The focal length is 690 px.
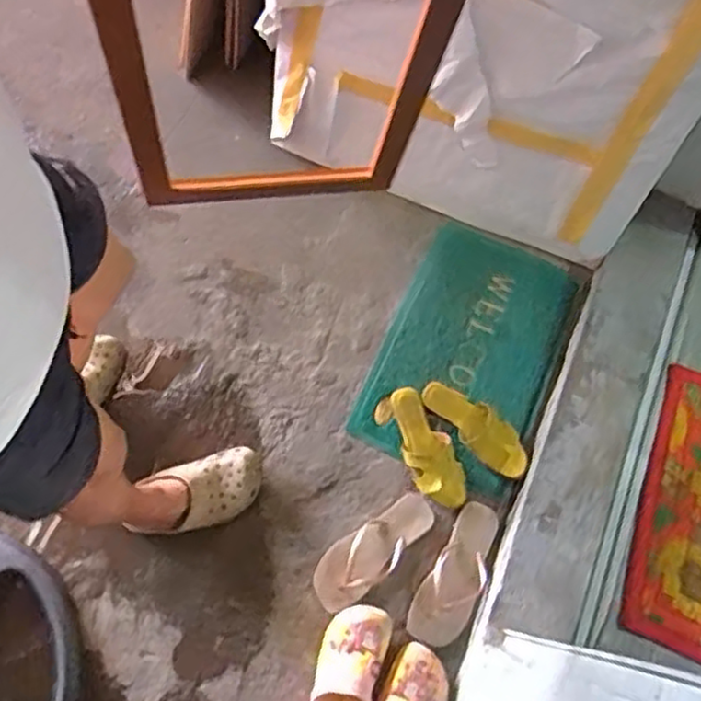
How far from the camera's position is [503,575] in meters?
1.223

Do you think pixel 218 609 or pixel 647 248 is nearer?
pixel 218 609

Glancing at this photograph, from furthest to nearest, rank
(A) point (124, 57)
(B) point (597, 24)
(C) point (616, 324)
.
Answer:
(C) point (616, 324) → (B) point (597, 24) → (A) point (124, 57)

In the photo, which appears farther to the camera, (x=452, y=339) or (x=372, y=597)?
(x=452, y=339)

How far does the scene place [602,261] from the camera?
1.413m

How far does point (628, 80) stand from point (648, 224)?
0.399 m

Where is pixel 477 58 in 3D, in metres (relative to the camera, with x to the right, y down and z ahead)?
(0.216, -0.497, 1.130)

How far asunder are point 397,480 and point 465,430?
15.6 cm

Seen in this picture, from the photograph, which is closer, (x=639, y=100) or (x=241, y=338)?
(x=639, y=100)

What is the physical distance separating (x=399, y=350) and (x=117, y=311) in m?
0.584

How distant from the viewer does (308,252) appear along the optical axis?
1.470 metres

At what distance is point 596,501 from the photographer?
4.113 ft

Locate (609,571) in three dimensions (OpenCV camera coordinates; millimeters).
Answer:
(428, 358, 1241)

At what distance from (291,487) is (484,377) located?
1.364 feet

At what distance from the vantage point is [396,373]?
1371 mm

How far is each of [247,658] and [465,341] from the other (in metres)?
0.672

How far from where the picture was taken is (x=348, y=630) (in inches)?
47.31

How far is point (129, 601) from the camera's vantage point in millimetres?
1243

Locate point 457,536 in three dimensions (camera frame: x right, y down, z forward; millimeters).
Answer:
(184, 315, 1277)

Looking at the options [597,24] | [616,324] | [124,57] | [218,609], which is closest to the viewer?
[124,57]

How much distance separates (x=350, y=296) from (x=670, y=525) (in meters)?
0.709

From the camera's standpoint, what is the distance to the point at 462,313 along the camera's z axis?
4.584 ft

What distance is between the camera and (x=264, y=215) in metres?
1.509
